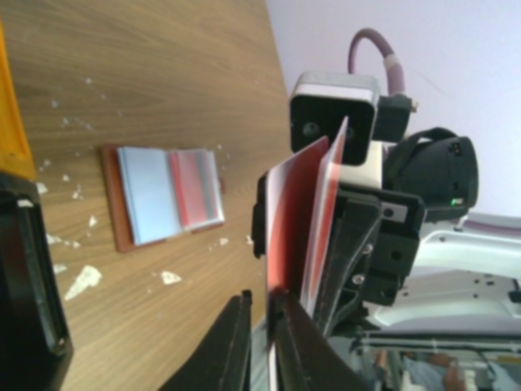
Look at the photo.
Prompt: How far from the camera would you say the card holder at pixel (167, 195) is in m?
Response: I'd estimate 0.347m.

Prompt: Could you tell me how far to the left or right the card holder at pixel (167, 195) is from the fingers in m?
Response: Estimate: 0.101m left.

